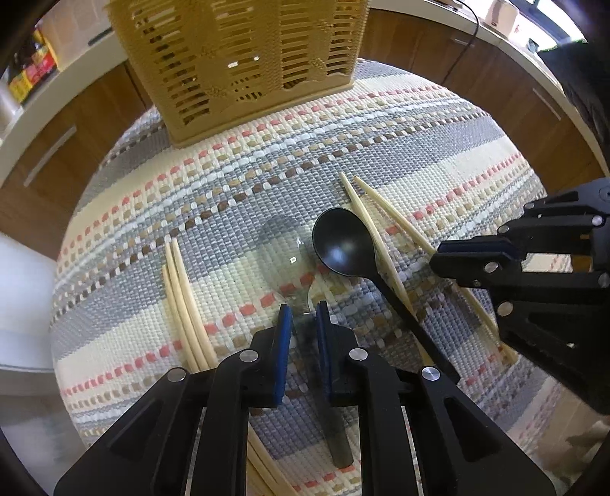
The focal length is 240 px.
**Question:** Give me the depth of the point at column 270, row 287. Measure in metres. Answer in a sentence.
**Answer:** The distance from the camera to the point at column 270, row 287 is 0.136 m.

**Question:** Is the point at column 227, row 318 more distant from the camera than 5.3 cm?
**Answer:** Yes

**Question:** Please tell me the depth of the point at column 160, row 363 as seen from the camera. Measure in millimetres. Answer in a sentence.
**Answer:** The camera is separated from the point at column 160, row 363 by 118 mm.

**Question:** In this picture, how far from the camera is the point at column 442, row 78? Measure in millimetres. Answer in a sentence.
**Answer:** The point at column 442, row 78 lies at roughly 494 mm from the camera.

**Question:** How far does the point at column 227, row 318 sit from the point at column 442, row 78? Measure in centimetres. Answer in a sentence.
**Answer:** The distance separating the point at column 442, row 78 and the point at column 227, row 318 is roughly 84.9 cm.

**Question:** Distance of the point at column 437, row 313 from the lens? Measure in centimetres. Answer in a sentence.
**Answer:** Measured from the camera, the point at column 437, row 313 is 13.4 cm away.

